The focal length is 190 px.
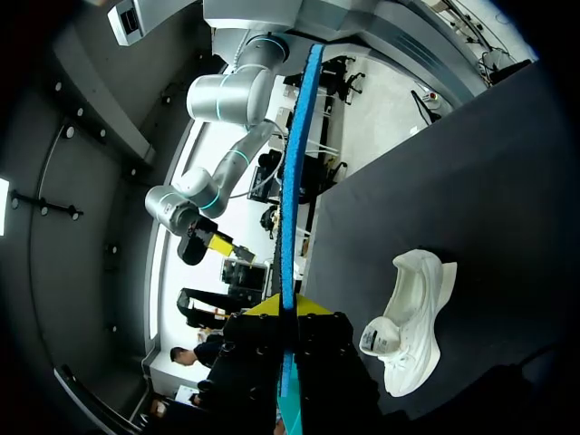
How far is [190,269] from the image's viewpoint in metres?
2.838

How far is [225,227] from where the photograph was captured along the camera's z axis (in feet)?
9.969

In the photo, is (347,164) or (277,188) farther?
(277,188)

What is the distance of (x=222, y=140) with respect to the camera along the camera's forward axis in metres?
3.146

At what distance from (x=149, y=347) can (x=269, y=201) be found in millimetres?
3473

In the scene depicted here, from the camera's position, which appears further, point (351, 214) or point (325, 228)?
point (325, 228)

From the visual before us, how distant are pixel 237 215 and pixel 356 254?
274.7 centimetres

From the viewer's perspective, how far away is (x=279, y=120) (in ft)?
10.883

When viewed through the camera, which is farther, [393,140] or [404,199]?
[393,140]

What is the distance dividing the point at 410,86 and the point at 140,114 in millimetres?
3636

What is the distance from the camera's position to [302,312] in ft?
0.295

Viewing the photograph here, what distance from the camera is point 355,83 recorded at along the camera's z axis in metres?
2.534

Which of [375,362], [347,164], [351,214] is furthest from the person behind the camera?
[347,164]

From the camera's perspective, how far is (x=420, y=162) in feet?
1.199

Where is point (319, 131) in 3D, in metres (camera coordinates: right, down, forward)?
(0.636, -1.856, 3.605)

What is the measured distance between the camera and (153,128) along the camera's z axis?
248.1 centimetres

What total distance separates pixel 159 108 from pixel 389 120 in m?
3.594

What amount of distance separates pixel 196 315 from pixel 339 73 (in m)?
4.325

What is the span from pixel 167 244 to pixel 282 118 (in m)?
3.098

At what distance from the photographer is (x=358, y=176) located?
67.4 centimetres

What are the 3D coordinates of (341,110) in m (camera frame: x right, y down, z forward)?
(0.990, -2.104, 3.066)

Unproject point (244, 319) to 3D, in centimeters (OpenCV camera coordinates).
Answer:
(-2.1, 4.6, 8.0)

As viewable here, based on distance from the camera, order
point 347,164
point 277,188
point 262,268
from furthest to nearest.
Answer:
point 277,188, point 262,268, point 347,164
